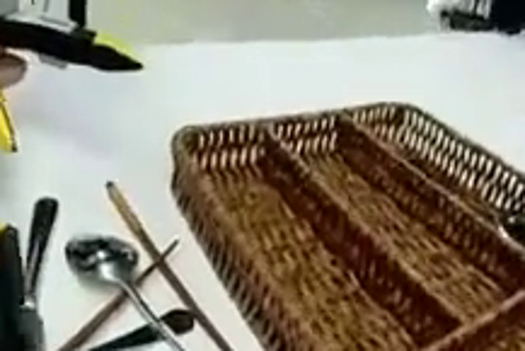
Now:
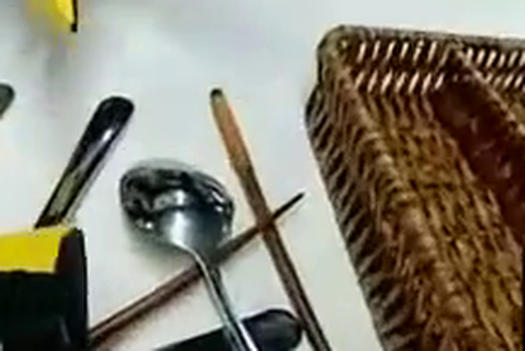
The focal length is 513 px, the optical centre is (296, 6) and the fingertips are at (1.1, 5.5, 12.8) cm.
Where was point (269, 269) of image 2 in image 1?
[166, 287]
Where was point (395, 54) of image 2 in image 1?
[225, 139]
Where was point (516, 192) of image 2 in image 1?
[320, 218]
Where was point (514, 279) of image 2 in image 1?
[325, 273]
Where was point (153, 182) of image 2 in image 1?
[83, 249]
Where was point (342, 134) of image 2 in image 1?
[195, 199]
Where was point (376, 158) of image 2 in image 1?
[216, 211]
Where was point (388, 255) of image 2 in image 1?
[234, 264]
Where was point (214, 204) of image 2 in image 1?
[125, 255]
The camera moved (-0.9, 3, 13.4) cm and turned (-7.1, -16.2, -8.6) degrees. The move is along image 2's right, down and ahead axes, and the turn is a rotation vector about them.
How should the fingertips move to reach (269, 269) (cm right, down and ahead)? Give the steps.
Match in image 1: (166, 287)
Lens distortion: too large to triangulate
Depth by eye ≈ 18.6 cm
Right of the camera ≈ -1.1 cm
Down from the camera ≈ 10.6 cm
From the fingertips = (right, down, depth) - fingertips = (-1.1, 10.6, 18.6) - (1.1, 5.5, 12.8) = (-2.2, 5.1, 5.8) cm
Would closing now pinch that exact spot? no
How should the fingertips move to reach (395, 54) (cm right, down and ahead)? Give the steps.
Match in image 1: (225, 139)
Lens distortion: too large to triangulate
Depth by eye ≈ 29.2 cm
Right of the camera = (x - centre x) * depth / focal length = (395 - 296) * 29.2 / 513 = 5.6 cm
Down from the camera = (y - centre y) * depth / focal length = (54 - 6) * 29.2 / 513 = 2.7 cm
From the fingertips = (right, down, depth) - fingertips = (5.6, 2.7, 29.2) - (1.1, 5.5, 12.8) = (4.5, -2.8, 16.4) cm
Would closing now pinch that exact spot? no
